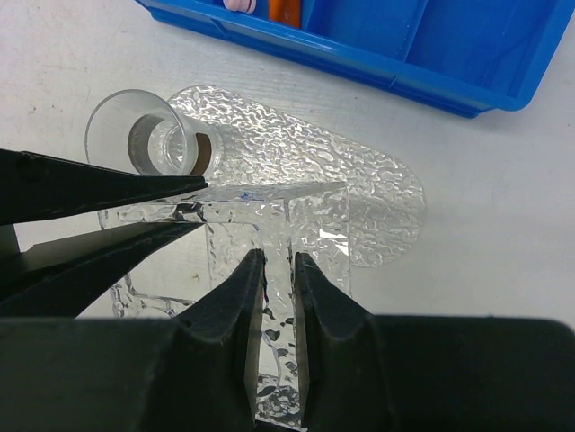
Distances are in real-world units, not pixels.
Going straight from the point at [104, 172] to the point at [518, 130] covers 352 millimeters.
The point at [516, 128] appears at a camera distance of 325 millimeters.
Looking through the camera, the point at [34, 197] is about 99 millimeters away.
